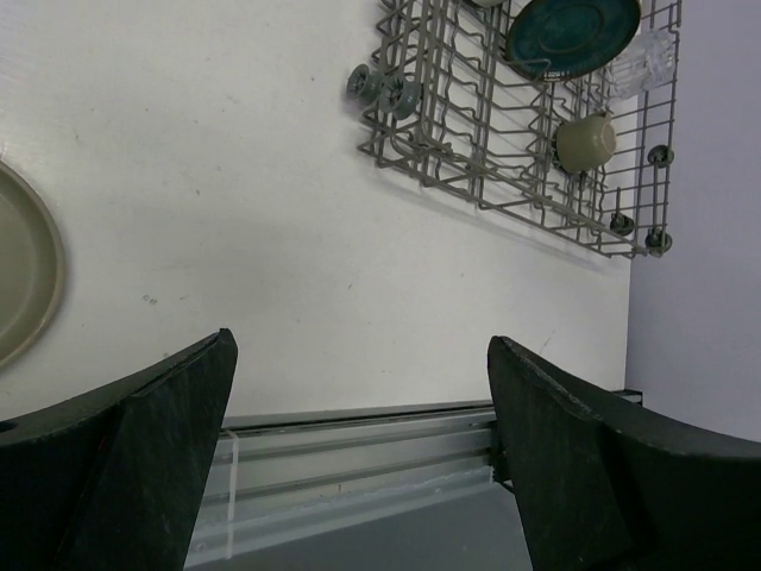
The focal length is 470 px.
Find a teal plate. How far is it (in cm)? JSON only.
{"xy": [571, 36], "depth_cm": 52.4}
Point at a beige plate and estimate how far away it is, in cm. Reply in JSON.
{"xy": [18, 280], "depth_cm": 26.8}
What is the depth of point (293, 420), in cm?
38.4
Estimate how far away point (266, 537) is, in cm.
36.7
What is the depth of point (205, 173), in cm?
33.9
